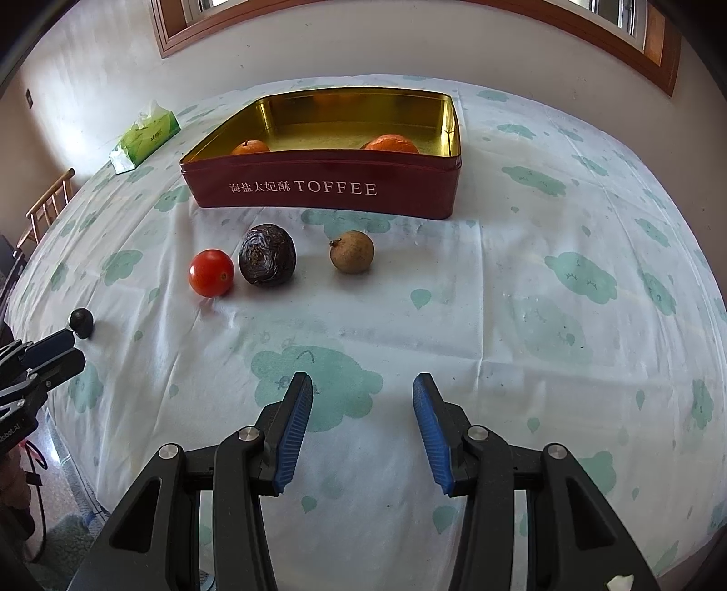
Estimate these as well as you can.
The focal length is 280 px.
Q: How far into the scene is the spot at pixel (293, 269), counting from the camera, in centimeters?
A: Depth: 16.4 centimeters.
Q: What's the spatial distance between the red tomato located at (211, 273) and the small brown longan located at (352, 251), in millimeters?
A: I get 86 millimeters.
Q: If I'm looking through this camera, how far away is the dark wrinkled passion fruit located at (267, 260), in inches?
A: Its depth is about 6.1 inches.
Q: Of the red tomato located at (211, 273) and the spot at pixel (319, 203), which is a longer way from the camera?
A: It would be the spot at pixel (319, 203).
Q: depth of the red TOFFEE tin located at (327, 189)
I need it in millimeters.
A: The red TOFFEE tin located at (327, 189) sits about 188 millimeters away.
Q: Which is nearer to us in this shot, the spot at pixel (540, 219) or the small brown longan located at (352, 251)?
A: It looks like the small brown longan located at (352, 251) is nearer.
